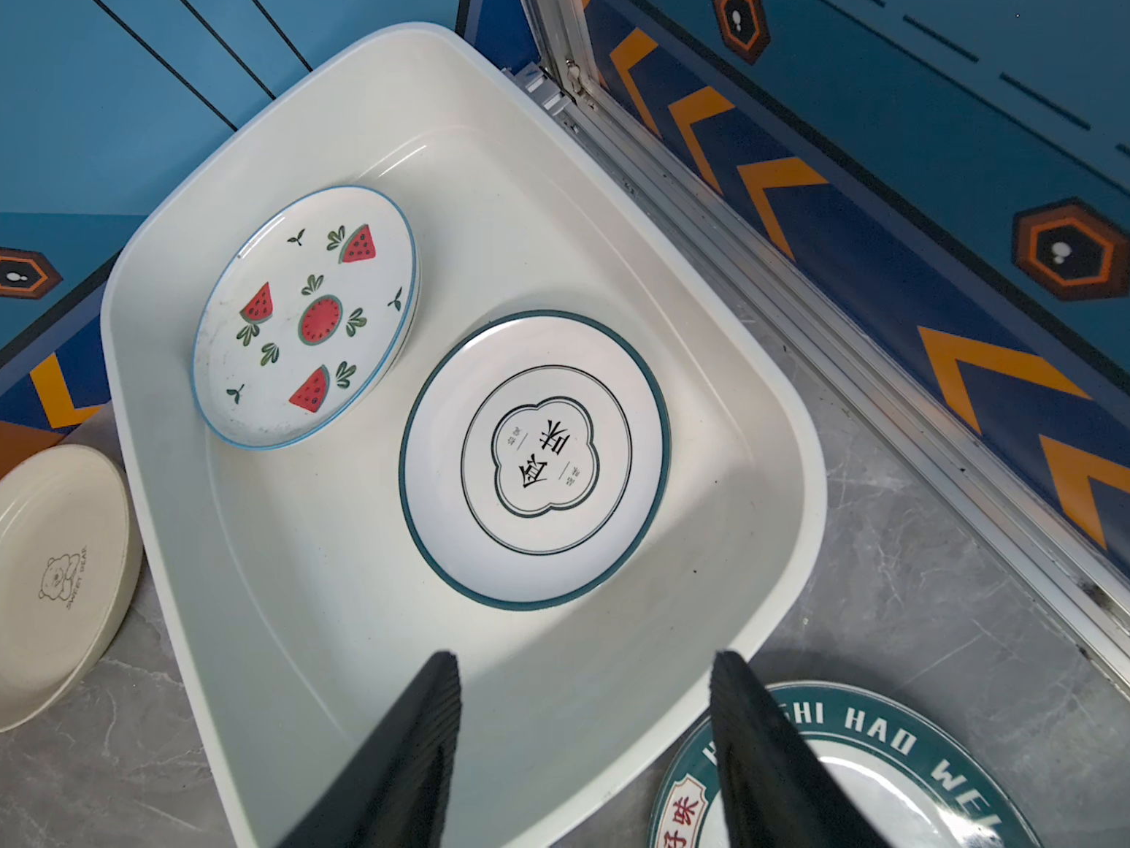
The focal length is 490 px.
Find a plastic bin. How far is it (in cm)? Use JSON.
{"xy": [323, 593], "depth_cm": 34.0}
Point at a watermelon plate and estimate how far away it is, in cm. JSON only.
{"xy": [308, 317], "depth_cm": 38.1}
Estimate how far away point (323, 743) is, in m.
0.28
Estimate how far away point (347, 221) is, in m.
0.40
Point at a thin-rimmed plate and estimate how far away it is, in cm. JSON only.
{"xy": [536, 458], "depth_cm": 33.4}
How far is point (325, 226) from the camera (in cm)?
40.6
